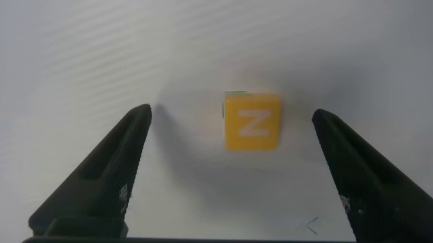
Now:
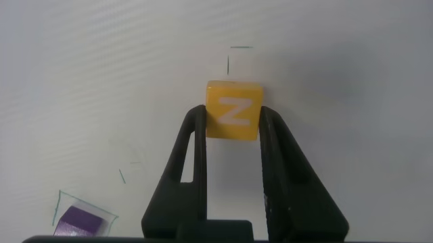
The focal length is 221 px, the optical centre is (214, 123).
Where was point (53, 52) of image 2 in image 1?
[39, 101]
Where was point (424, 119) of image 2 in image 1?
[425, 157]
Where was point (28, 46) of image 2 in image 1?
[13, 96]
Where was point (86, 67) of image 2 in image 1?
[73, 114]
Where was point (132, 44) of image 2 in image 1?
[121, 91]
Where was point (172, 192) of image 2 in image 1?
on the gripper
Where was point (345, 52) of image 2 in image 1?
[339, 94]
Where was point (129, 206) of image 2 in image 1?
out of view
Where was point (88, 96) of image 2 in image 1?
[76, 143]
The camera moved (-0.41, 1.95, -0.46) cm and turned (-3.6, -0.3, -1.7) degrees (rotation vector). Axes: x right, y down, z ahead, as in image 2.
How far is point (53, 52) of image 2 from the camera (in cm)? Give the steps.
In image 1: (39, 101)
Lens distortion: small
Without the rotation = (39, 101) rotated by (3.6, 0.3, 1.7) degrees = (40, 82)
Parallax in y = 82 − 52 = 30 px
Pixels from centre = 82 − 123 = -41 px
Depth = (focal length × move down − pixels from centre × move ahead) / parallax = (221 × 1.95 − (-41) × (-0.46)) / 30 = (430.95 − 18.86) / 30 = 412.09 / 30 = 13.7 cm
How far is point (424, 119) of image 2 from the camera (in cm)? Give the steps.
In image 1: (425, 157)
Lens distortion: small
Without the rotation = (425, 157) rotated by (3.6, 0.3, 1.7) degrees = (425, 149)
Parallax in y = 149 − 119 = 30 px
Pixels from centre = 149 − 123 = 26 px
Depth = (focal length × move down − pixels from centre × move ahead) / parallax = (221 × 1.95 − 26 × (-0.46)) / 30 = (430.95 − (-11.96)) / 30 = 442.91 / 30 = 14.8 cm
